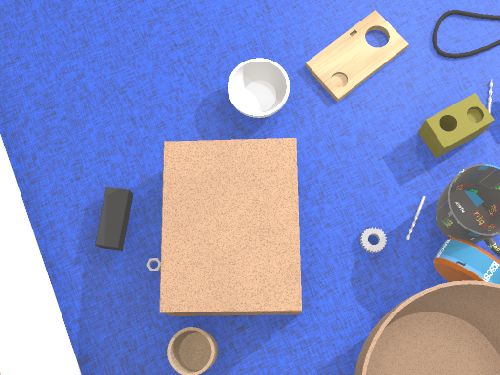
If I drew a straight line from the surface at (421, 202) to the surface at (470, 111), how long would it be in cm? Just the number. 12.9
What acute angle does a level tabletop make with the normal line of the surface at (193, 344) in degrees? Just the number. 90
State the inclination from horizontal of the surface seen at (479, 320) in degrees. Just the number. 80
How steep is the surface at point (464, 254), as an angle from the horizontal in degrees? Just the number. 33
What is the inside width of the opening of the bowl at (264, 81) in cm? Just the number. 7.3
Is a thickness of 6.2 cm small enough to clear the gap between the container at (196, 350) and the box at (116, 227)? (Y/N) Y
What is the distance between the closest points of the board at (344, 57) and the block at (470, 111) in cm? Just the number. 9.9
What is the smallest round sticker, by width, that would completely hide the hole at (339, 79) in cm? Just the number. 2.2
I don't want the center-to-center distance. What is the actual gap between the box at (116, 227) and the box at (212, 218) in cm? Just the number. 5.6
